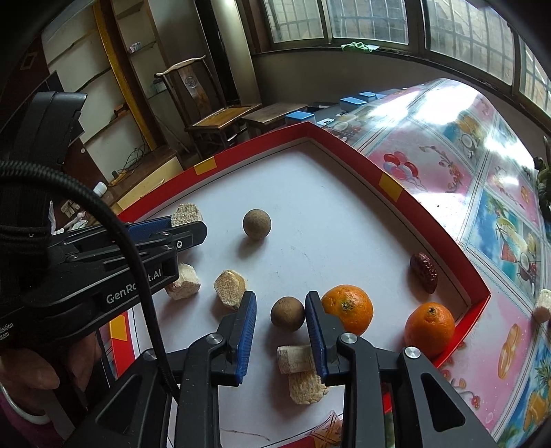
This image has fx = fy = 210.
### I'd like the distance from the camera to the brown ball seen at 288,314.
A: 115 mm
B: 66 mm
A

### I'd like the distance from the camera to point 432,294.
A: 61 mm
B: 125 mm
B

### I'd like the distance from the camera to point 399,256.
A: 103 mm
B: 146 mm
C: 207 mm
B

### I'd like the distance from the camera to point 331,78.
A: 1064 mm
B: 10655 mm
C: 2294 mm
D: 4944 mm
A

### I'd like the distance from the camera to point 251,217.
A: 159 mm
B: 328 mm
A

